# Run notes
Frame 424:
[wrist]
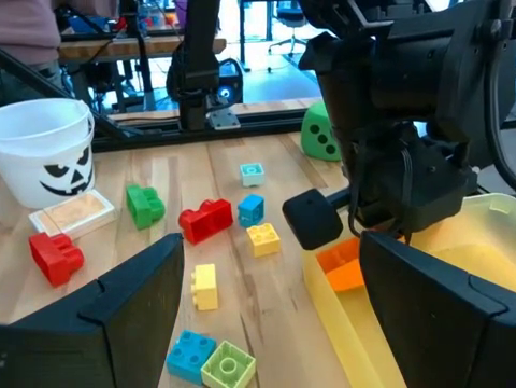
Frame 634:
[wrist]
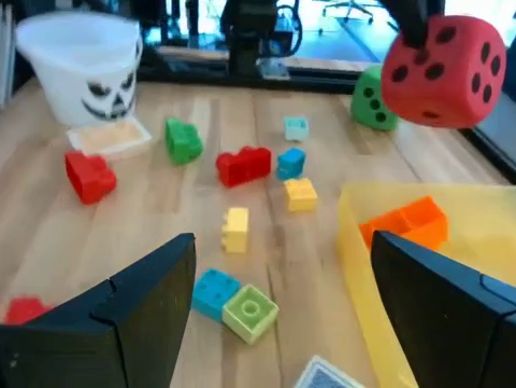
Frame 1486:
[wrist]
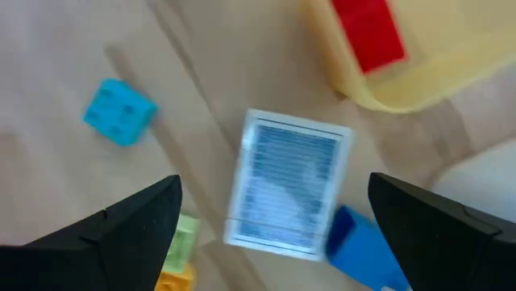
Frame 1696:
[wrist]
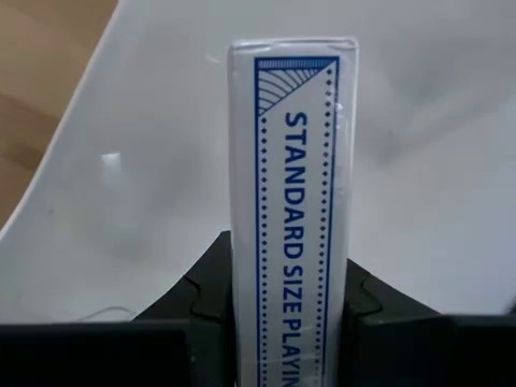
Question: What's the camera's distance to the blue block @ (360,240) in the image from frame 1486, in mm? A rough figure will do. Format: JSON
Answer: {"estimate_mm": 160}

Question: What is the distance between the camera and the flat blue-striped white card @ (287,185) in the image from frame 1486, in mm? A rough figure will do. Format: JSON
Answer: {"estimate_mm": 170}

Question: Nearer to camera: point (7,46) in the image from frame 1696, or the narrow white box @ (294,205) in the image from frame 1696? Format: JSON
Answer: {"estimate": "narrow white box @ (294,205) in the image from frame 1696"}

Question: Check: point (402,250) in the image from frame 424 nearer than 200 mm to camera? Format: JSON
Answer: {"estimate": true}

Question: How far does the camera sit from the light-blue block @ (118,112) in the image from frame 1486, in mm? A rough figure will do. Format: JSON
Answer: {"estimate_mm": 164}

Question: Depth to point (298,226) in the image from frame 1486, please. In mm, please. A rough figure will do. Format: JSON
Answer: {"estimate_mm": 173}

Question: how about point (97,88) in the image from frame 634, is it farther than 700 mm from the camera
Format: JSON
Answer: {"estimate": false}

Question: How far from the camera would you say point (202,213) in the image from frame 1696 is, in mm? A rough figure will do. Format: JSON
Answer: {"estimate_mm": 157}

